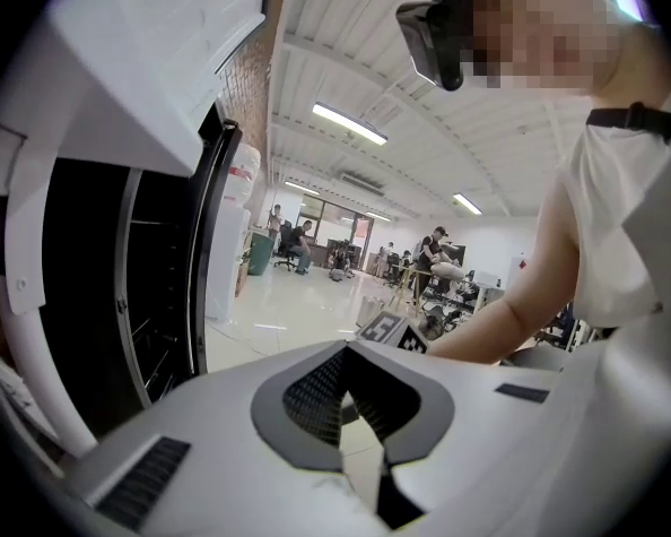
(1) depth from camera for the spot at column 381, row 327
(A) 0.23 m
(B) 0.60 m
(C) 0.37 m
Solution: A
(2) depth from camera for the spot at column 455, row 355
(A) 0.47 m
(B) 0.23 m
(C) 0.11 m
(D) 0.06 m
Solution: B
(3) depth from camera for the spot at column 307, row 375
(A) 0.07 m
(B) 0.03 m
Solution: A
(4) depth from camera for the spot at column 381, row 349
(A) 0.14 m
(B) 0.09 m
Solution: B
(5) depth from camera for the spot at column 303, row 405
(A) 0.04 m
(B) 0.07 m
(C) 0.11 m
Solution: B
